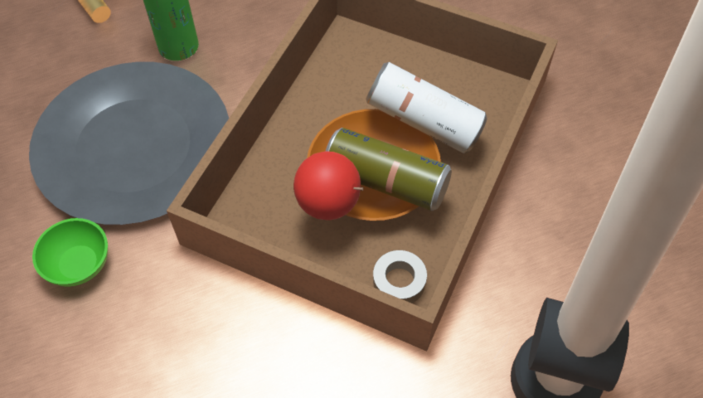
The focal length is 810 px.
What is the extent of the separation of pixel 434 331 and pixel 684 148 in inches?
15.72

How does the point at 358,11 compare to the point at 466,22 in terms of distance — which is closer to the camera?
the point at 466,22

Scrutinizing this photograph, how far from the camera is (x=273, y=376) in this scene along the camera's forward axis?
2.721 feet

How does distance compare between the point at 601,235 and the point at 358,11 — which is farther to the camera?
the point at 358,11

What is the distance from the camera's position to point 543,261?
897mm

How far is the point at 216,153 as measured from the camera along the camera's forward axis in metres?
0.886

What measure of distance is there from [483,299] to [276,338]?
22.6 cm

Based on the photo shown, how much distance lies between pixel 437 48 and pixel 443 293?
15.35 inches

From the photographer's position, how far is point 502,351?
0.843m

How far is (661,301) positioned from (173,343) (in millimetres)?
523

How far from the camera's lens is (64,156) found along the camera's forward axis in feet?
3.161

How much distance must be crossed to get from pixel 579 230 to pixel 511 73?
0.233m

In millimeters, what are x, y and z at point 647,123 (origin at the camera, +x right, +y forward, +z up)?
(191, 521, 49)

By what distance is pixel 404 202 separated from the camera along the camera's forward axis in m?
0.922

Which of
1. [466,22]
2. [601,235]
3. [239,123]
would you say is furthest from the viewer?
[466,22]

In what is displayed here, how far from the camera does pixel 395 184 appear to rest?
866 mm

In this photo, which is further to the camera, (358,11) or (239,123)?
(358,11)

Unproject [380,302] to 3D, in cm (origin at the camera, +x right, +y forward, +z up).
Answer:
(2.9, 79.2, -10.1)

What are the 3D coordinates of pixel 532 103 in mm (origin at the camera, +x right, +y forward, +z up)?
(215, 958, 113)

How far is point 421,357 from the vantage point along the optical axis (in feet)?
2.754

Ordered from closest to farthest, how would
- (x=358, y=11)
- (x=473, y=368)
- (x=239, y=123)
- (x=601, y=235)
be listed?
(x=601, y=235) < (x=473, y=368) < (x=239, y=123) < (x=358, y=11)

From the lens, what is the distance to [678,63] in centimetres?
47.8

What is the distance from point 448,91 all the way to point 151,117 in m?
0.371
